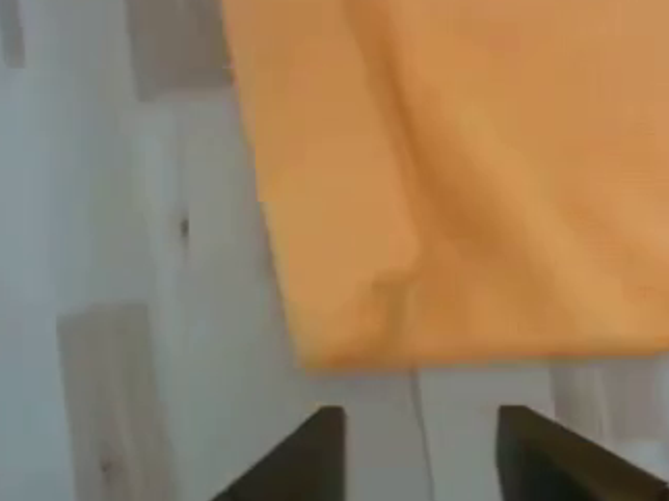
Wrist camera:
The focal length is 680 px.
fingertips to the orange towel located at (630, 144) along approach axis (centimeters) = 13.3
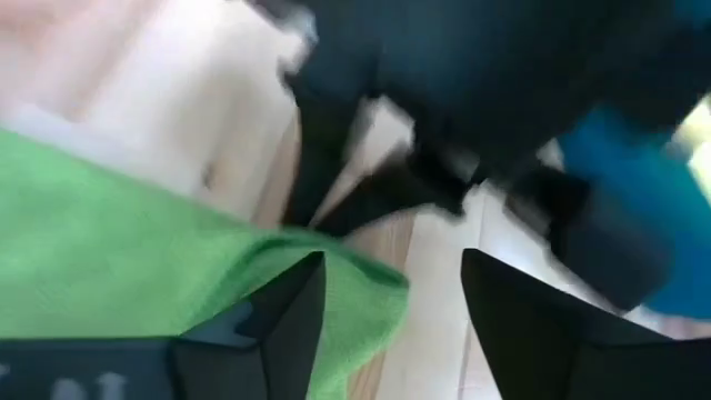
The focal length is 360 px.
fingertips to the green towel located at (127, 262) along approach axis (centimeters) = 1.8
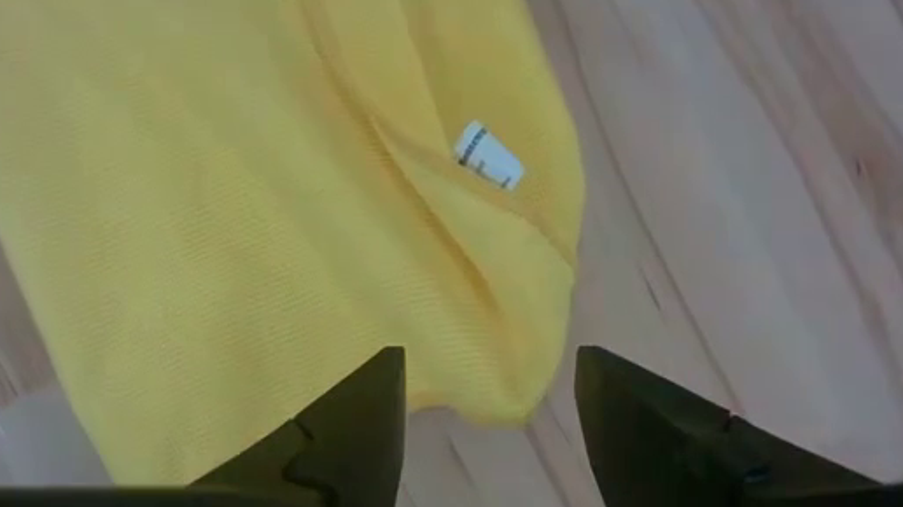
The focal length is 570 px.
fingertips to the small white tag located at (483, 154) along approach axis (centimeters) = 8.5
